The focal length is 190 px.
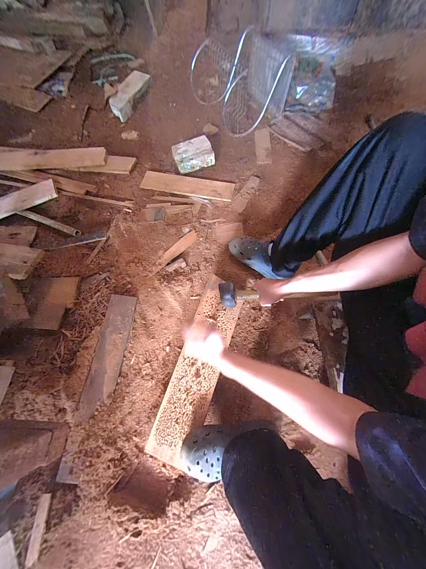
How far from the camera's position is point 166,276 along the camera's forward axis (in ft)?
2.344

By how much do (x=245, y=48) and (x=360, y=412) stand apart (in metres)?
1.594

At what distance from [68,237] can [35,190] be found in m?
0.297

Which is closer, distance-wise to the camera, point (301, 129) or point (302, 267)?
point (302, 267)

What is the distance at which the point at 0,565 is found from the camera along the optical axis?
395 millimetres

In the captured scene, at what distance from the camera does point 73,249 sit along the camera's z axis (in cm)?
74.7

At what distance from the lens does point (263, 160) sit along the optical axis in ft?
3.020

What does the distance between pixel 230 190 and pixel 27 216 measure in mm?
861

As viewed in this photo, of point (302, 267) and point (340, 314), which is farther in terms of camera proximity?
point (302, 267)

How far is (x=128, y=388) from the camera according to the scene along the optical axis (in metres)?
0.550

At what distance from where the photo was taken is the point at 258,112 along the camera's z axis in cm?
104.7

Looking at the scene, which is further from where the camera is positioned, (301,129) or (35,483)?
(301,129)

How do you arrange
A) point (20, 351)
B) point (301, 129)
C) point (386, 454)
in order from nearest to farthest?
point (386, 454) → point (20, 351) → point (301, 129)

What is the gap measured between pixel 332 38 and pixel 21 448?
2.323 metres

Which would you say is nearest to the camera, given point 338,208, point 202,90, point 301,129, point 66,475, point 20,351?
point 338,208

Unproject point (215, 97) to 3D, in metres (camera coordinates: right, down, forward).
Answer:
(0.012, -1.039, 1.080)

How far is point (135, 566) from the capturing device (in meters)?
0.447

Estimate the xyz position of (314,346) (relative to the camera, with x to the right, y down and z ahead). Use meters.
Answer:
(0.323, 0.199, 0.620)

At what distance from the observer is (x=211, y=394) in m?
0.521

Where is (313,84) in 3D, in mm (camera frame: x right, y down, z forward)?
(583, -1157, 1124)

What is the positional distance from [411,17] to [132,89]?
173.3 centimetres

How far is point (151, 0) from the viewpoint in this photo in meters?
1.282

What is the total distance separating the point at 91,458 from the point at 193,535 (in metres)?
0.306
